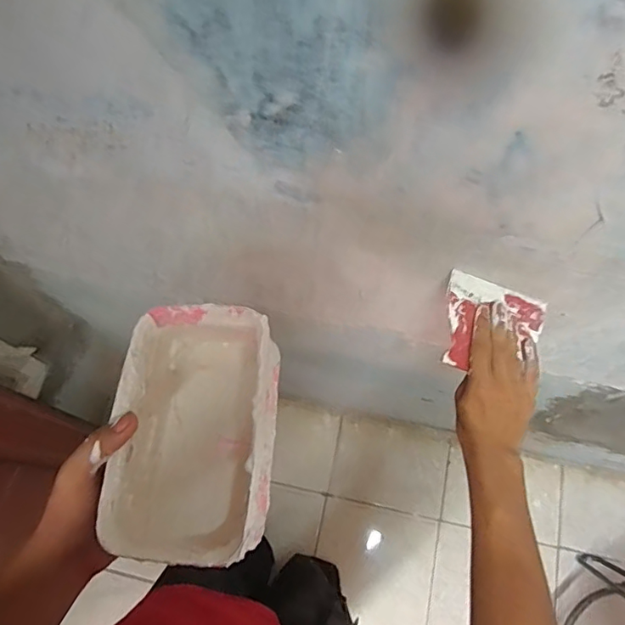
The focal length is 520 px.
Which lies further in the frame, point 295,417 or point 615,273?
point 295,417

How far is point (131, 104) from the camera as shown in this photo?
44.9 cm

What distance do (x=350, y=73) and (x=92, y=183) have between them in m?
0.359

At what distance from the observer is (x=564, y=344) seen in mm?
706

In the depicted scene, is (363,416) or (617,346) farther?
(363,416)

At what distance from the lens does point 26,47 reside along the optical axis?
41.0 centimetres

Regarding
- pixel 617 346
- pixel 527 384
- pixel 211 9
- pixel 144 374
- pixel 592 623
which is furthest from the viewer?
pixel 592 623

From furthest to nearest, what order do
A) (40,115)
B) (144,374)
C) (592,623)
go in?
1. (592,623)
2. (40,115)
3. (144,374)

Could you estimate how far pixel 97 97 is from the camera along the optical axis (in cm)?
44.8

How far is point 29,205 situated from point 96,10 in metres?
0.410

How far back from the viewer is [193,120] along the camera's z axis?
0.444m

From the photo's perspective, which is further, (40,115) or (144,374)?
(40,115)

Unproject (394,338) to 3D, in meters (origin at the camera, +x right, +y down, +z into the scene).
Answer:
(0.130, 0.041, 0.825)

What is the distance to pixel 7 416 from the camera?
895 millimetres

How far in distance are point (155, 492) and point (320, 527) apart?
1011 mm

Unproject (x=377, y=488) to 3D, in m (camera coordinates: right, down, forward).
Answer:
(0.169, 0.457, 1.349)

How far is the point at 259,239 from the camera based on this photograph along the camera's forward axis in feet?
2.069

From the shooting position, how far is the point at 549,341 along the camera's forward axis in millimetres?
719

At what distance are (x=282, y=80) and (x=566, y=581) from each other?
1360 millimetres

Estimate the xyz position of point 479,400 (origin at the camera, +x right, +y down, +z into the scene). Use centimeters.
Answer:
(17.4, 9.2, 54.2)

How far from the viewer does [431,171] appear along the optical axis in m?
0.443

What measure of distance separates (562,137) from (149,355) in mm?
355

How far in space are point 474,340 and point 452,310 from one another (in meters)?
0.041
